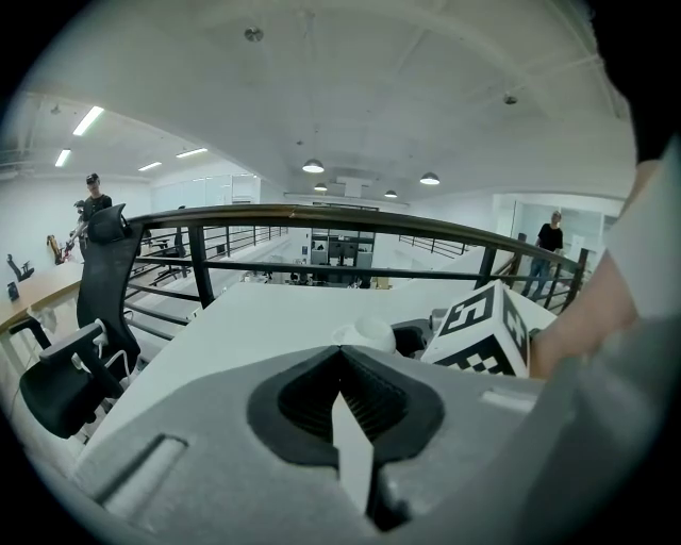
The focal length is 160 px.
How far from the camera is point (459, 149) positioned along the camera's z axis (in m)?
3.311

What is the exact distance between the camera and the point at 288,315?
0.348 m

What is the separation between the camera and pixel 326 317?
356 millimetres

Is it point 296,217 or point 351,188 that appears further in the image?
point 351,188

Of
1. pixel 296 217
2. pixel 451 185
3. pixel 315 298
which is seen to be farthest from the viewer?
pixel 451 185

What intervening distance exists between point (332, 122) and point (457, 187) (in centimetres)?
438.6

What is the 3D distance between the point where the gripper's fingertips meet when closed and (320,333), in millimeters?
212

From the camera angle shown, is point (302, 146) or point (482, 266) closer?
point (482, 266)

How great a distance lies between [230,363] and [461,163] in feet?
20.608

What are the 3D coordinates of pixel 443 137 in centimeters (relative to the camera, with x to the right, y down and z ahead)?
(270.4, -343.4, 306.5)

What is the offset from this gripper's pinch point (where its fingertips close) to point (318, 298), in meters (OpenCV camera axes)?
(-0.066, 0.028, 0.326)

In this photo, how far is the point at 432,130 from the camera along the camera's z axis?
2.915 meters

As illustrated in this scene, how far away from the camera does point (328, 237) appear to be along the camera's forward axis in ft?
23.560

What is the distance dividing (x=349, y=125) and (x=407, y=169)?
10.411 feet

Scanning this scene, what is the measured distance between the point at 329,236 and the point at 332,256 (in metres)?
0.904

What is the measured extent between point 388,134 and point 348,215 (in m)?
4.659

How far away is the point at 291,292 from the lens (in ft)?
1.478

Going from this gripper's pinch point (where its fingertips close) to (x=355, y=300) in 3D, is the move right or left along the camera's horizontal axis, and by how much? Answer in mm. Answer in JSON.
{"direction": "right", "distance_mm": 38}

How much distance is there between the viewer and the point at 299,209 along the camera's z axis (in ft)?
1.749

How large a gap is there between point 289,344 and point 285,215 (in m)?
0.428

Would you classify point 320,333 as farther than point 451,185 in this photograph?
No

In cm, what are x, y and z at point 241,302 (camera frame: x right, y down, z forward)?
(-24.8, 8.6, 36.4)

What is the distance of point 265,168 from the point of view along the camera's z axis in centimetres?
397.4

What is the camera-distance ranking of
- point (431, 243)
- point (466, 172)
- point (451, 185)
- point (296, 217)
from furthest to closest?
point (431, 243), point (451, 185), point (466, 172), point (296, 217)

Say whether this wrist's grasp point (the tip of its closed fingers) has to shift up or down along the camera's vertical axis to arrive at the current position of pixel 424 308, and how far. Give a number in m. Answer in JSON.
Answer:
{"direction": "down", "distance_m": 0.063}

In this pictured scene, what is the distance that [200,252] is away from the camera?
1.857ft

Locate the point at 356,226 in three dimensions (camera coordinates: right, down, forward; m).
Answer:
(0.063, -0.155, 0.568)
